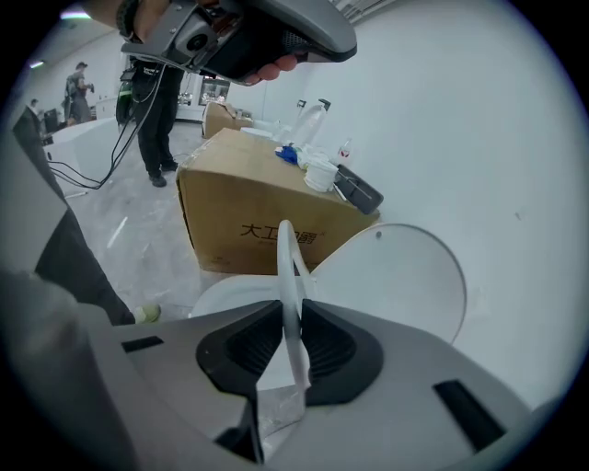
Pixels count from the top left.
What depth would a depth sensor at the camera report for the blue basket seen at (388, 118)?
The camera can't see the blue basket from here.

Please compare the lid seen at (396, 281) and the point at (356, 173) and say which is nearer to the camera.
The lid seen at (396, 281).

